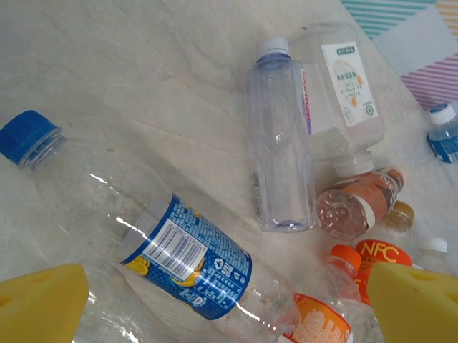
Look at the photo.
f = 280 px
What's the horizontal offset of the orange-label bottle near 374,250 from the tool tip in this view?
Right: 161 millimeters
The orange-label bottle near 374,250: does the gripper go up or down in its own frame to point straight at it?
Down
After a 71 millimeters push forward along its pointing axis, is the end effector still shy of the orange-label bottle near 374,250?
Yes
